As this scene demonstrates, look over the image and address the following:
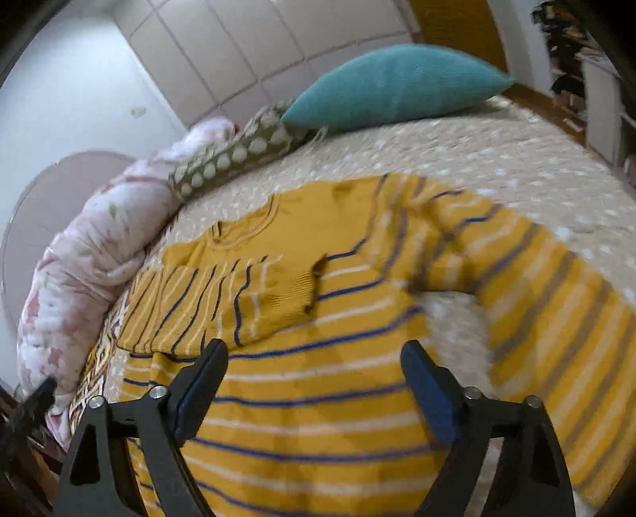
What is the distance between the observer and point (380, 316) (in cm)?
17.0

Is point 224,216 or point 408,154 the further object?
point 224,216

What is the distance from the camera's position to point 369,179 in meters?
0.283

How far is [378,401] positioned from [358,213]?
7.26 inches

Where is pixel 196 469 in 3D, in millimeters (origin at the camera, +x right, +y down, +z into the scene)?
(-100, 165, 139)

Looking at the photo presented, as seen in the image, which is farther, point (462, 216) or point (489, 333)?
point (462, 216)

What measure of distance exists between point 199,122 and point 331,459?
99.00 inches

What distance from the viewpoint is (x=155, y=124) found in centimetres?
148.3

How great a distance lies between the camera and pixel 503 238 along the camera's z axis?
0.154m

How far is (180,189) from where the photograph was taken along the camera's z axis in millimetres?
582

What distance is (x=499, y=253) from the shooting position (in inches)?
5.42

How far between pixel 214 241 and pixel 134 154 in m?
1.720

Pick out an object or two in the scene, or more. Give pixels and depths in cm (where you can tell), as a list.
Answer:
- beige dotted cover [497,167]: 21.7 cm
- small mustard-yellow sweater [318,357]: 17.3 cm
- pink floral quilt [91,247]
- teal pillow [398,83]: 30.3 cm
- dotted olive cushion [235,159]: 49.4 cm

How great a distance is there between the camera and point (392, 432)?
117 mm

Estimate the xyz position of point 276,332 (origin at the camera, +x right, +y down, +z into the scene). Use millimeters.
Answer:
(-32, 50, 206)

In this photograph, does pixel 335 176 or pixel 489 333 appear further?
pixel 335 176

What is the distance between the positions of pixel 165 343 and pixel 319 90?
1.542 ft

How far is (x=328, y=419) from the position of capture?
13.9 centimetres
